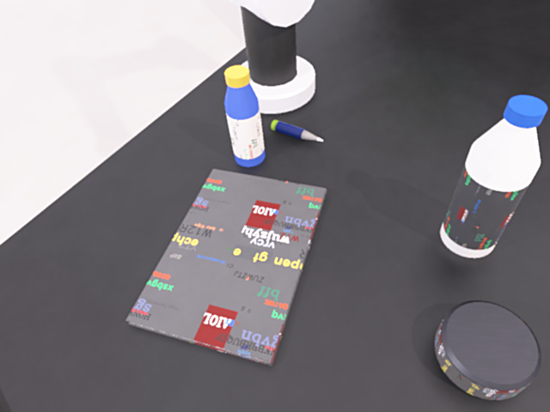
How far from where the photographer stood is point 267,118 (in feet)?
2.208

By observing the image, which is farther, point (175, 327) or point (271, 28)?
point (271, 28)

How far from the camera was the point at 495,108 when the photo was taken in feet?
2.128

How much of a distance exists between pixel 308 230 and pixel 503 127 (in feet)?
0.768

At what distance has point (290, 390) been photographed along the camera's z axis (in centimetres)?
39.3

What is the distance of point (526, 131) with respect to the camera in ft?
1.178

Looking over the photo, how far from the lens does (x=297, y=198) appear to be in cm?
54.1

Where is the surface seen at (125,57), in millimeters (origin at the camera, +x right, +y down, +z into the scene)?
(-840, -835, 2319)

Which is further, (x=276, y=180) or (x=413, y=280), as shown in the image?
(x=276, y=180)

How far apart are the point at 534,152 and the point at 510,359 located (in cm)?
18.5

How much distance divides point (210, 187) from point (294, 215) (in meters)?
0.126

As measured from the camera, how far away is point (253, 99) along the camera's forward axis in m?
0.529

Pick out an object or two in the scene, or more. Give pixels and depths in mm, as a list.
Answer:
- bottle (494, 179): 385 mm
- book (233, 266): 479 mm
- marker (293, 130): 626 mm

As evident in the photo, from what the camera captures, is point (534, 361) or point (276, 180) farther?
point (276, 180)

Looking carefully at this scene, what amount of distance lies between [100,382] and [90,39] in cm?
257.4

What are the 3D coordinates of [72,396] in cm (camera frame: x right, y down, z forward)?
(-19.7, 18.6, 40.3)

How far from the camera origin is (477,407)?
37.2cm

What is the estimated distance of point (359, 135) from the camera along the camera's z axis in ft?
2.067
